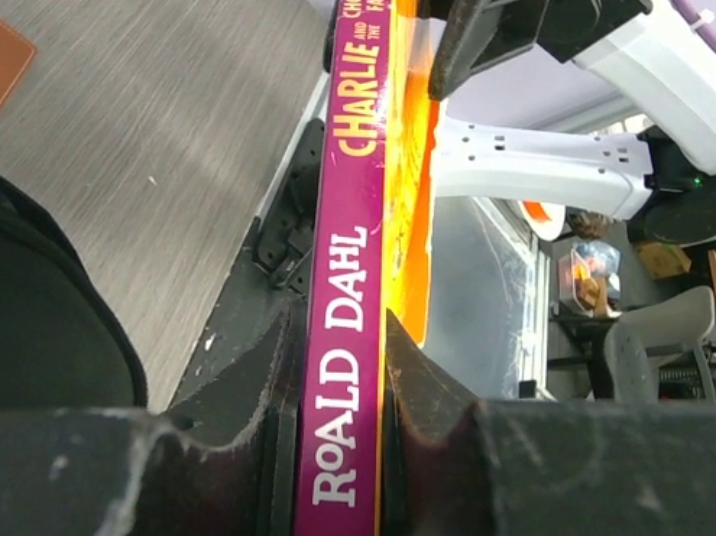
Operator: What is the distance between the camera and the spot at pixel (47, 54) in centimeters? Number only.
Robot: 40.2
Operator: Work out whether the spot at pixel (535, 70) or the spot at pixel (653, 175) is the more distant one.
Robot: spot at pixel (535, 70)
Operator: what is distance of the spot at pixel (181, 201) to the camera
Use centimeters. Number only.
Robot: 46.6
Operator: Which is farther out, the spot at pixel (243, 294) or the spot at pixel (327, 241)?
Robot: spot at pixel (243, 294)
